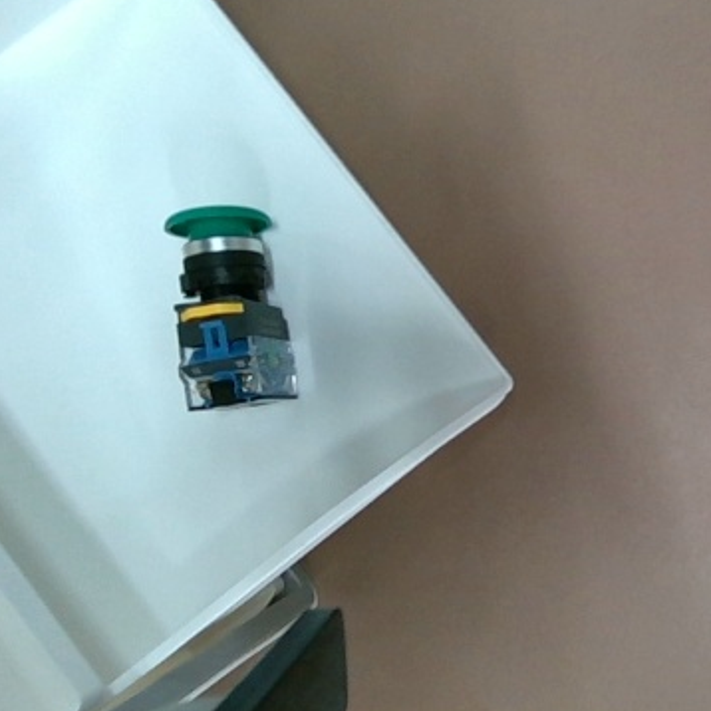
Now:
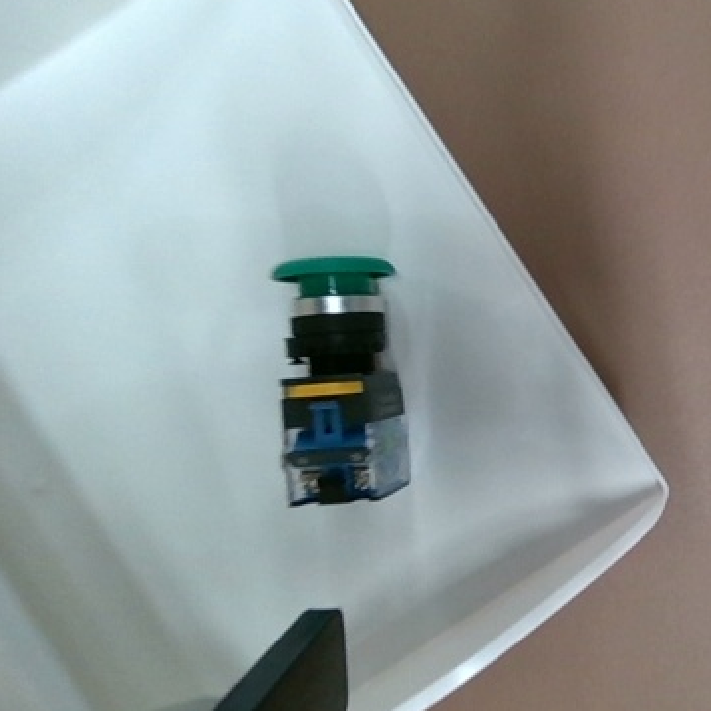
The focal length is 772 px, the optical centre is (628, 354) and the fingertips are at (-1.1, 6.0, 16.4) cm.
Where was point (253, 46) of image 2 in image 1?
[144, 52]
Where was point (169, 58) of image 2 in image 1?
[74, 65]
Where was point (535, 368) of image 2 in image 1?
[396, 294]
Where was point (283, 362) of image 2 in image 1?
[178, 296]
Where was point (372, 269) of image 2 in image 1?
[248, 215]
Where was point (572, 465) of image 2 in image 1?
[431, 368]
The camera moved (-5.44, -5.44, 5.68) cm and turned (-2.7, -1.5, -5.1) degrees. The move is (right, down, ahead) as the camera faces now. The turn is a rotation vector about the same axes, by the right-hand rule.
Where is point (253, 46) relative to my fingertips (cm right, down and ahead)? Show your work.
Same point in image 1: (144, 52)
Lens distortion: small
Corrected for the turn = (144, 52) rotated by (2.7, 1.5, 5.1) degrees = (192, -27)
Shift in y = -27 − 46 = -73 px
Pixels from centre = -27 − 354 = -381 px
Depth = (focal length × move down − pixels from centre × move ahead) ÷ shift = (772 × (-5.44) − (-381) × 5.68) ÷ (-73) = (-4199.68 − (-2164.08)) ÷ (-73) = -2035.6 ÷ (-73) = 27.9 cm
Right of the camera ≈ -13.7 cm
Down from the camera ≈ -11.3 cm
From the fingertips = (right, down, depth) − fingertips = (-13.7, -11.3, 27.9) − (-1.1, 6.0, 16.4) = (-12.6, -17.3, 11.5) cm
Is that point where the fingertips would close? no
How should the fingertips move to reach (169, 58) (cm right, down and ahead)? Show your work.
Same point in image 1: (74, 65)
Lens distortion: small
Corrected for the turn = (74, 65) rotated by (2.7, 1.5, 5.1) degrees = (123, -19)
Shift in y = -19 − 58 = -77 px
Pixels from centre = -19 − 354 = -373 px
Depth = (focal length × move down − pixels from centre × move ahead) ÷ shift = (772 × (-5.44) − (-373) × 5.68) ÷ (-77) = (-4199.68 − (-2118.64)) ÷ (-77) = -2081.04 ÷ (-77) = 27.0 cm
Right of the camera ≈ -16.3 cm
Down from the camera ≈ -10.5 cm
From the fingertips = (right, down, depth) − fingertips = (-16.3, -10.5, 27.0) − (-1.1, 6.0, 16.4) = (-15.2, -16.5, 10.6) cm
Is that point where the fingertips would close? no
